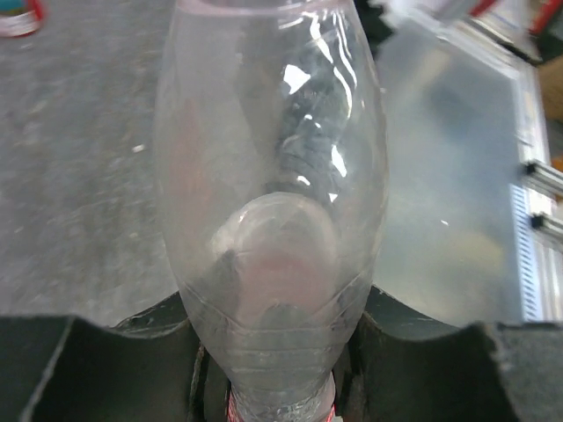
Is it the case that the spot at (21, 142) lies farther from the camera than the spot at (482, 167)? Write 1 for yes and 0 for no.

0

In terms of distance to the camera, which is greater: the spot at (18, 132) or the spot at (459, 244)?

the spot at (459, 244)

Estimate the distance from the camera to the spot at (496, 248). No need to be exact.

0.57 metres

